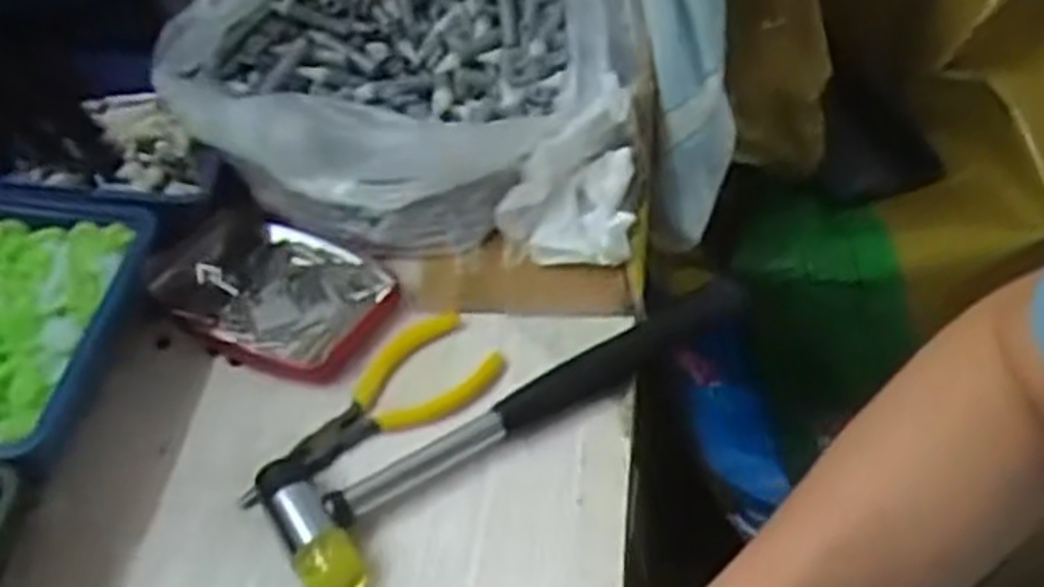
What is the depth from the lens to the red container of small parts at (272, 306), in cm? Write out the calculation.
Edge pixels: (166, 250), (370, 339)
Physical size across the line of sight ≈ 11.2 cm
Size in pixels = √((370 - 166)² + (339 - 250)²) = 223 px
Focal length ≈ 1000 px
Distance = focal length · physical size / size in pixels = 1000 · 11.2 / 223 = 50.2 cm
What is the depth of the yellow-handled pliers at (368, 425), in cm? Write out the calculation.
Edge pixels: (239, 506), (498, 350)
Physical size across the line of sight ≈ 13.7 cm
Size in pixels = √((498 - 239)² + (506 - 350)²) = 302 px
Distance = focal length · physical size / size in pixels = 1000 · 13.7 / 302 = 45.4 cm
